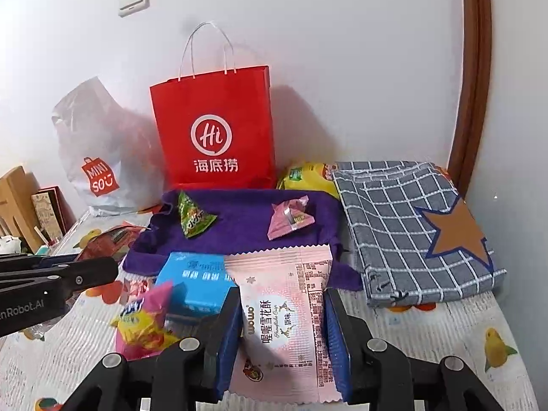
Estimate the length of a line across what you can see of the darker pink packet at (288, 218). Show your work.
Actual span: about 5.5 cm
Edge pixels: (283, 201), (292, 231)
Apparent span = sqrt((292 - 283)^2 + (231 - 201)^2) = 31 px
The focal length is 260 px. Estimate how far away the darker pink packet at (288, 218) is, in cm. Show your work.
Distance from the camera = focal length * actual span / apparent span = 260 * 5.5 / 31 = 46.1 cm
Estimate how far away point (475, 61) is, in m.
0.386
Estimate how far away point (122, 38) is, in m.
0.420
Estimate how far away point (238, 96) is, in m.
0.414
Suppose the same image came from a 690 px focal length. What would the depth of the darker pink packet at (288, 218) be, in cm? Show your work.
Distance from the camera = focal length * actual span / apparent span = 690 * 5.5 / 31 = 122.4 cm
